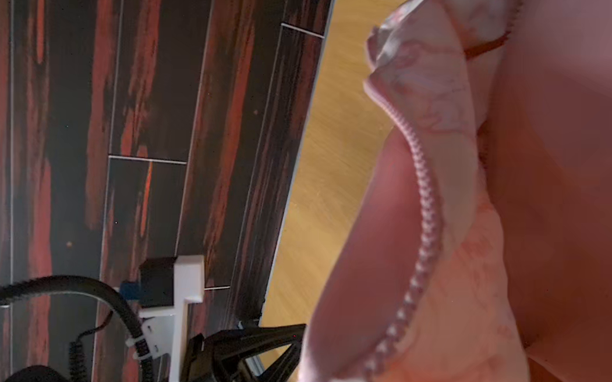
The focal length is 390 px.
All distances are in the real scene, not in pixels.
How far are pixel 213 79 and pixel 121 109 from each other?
0.450 ft

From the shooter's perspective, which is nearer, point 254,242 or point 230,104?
point 230,104

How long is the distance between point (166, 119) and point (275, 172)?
8.21 inches

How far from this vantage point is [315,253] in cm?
56.8

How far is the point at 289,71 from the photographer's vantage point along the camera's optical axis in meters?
0.651

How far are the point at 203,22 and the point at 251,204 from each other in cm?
29.5

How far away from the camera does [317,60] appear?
0.668m

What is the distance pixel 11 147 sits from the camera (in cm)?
51.0

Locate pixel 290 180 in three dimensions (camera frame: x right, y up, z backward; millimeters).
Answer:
(-28, 18, -733)

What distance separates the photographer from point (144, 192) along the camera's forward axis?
613 mm

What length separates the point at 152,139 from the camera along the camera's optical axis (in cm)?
58.9

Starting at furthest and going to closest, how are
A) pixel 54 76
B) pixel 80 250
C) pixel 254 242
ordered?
pixel 254 242, pixel 80 250, pixel 54 76

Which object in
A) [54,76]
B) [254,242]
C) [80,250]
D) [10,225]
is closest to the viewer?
[54,76]

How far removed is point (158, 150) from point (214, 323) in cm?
35.4

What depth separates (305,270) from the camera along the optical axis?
0.590m

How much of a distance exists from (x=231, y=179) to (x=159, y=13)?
0.261 m

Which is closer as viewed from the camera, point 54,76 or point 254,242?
point 54,76

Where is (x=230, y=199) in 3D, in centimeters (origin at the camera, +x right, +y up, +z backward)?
(-13.1, -1.5, -69.0)

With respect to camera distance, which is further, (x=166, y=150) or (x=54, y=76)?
(x=166, y=150)

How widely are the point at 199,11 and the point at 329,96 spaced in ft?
0.706

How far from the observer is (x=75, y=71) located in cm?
51.2

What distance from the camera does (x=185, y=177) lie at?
0.635 m

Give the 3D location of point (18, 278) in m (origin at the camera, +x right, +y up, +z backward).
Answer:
(-0.418, -0.119, -0.572)
